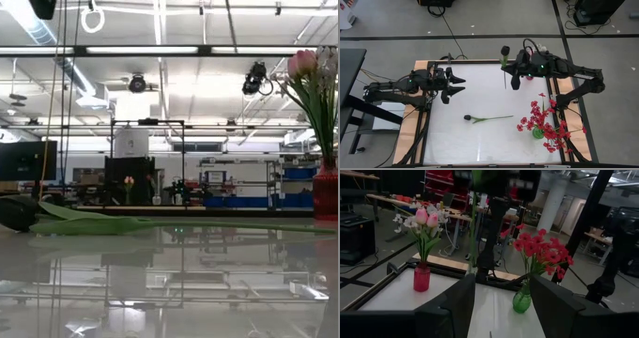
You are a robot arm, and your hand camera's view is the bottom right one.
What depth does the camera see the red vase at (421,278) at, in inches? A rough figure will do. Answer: 23 inches.
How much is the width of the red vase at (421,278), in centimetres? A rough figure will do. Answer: 6 centimetres.
